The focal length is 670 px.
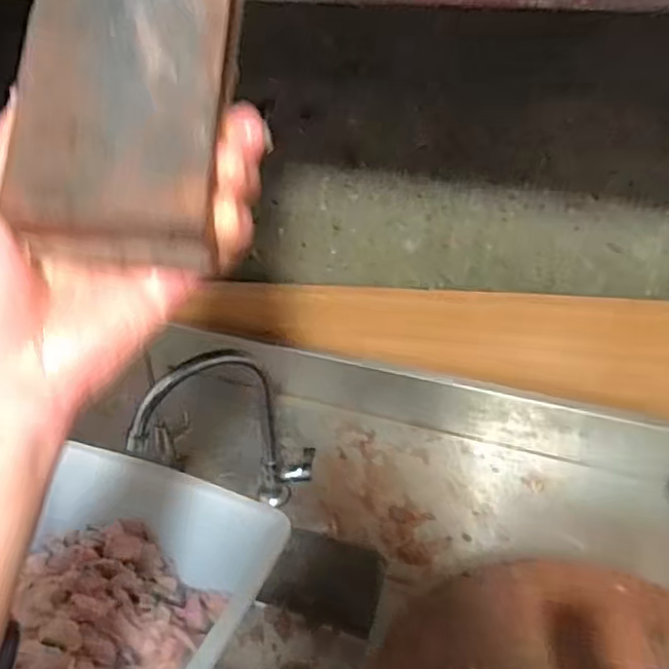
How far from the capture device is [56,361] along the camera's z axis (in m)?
0.242

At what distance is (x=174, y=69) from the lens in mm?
235

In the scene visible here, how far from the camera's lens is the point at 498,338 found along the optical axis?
3.487 feet

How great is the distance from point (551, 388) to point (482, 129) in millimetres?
444

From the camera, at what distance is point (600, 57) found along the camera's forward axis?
0.700 m

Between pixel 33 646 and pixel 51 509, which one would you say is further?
pixel 51 509

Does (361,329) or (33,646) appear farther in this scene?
(361,329)

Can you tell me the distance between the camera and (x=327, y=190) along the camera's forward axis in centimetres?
85.1

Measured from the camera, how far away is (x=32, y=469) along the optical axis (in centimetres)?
25.2

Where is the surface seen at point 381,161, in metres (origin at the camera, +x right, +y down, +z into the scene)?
(0.047, -0.196, 0.811)

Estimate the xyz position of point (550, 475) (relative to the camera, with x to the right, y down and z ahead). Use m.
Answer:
(0.290, 0.200, 0.990)

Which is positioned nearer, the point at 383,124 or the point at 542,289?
the point at 383,124

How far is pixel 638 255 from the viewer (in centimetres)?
81.6

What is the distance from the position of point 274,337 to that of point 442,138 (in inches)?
17.96

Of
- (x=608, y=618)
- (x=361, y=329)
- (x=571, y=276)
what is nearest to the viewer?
(x=608, y=618)

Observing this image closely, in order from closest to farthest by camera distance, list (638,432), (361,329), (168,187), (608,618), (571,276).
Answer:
(168,187)
(608,618)
(571,276)
(638,432)
(361,329)

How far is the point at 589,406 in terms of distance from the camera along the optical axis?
103.6 centimetres

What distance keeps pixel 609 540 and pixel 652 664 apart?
28.2 cm

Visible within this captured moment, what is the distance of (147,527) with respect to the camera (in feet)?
3.111

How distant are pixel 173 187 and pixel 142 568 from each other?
77.5 cm

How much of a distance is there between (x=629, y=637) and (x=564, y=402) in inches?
15.12

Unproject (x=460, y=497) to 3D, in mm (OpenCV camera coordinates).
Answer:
(162, 223, 934)

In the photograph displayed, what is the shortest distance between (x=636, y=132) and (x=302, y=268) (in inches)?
16.02
